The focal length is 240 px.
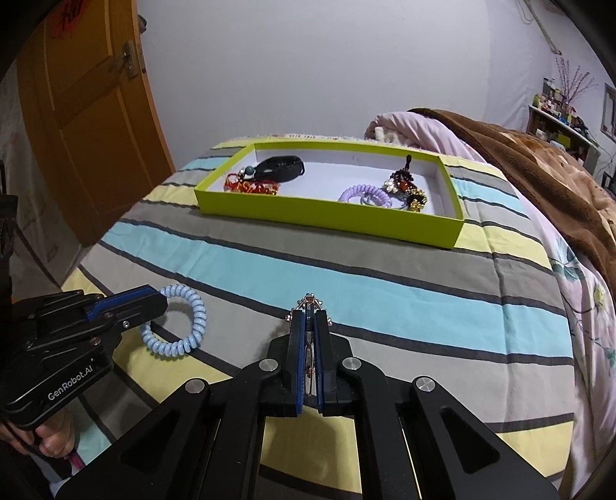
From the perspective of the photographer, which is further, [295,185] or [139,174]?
[139,174]

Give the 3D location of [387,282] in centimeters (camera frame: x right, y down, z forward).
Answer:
(6.2, 1.8, 17.4)

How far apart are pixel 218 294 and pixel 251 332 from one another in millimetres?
47

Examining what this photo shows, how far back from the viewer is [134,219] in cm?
27.8

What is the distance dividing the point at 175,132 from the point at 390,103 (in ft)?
4.054

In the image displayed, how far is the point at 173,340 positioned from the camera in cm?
15.2

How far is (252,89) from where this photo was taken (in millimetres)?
969

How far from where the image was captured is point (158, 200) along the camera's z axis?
307 mm

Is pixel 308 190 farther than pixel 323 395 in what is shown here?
Yes

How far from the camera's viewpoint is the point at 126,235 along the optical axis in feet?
0.834

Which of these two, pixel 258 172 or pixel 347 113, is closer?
pixel 258 172

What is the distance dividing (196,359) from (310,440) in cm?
9.3

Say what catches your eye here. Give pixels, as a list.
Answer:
- orange door [85,115]
- gold rhinestone hair clip [308,306]

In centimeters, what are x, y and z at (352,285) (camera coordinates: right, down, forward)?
(3.5, 2.0, 17.6)

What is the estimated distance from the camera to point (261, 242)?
0.713 ft

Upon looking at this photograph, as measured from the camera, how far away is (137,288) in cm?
14.3

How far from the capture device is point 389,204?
221 mm

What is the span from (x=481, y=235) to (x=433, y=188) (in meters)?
0.095
